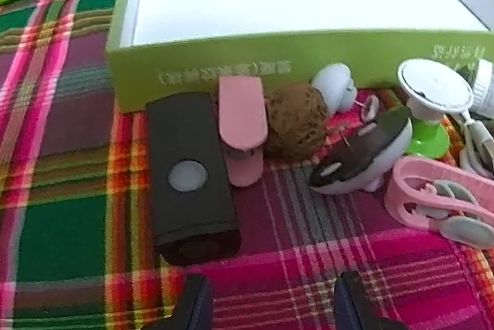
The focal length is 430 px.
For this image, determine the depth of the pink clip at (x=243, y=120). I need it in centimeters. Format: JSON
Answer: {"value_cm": 15.9}
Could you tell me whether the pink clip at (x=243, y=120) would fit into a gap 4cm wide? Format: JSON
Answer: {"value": true}
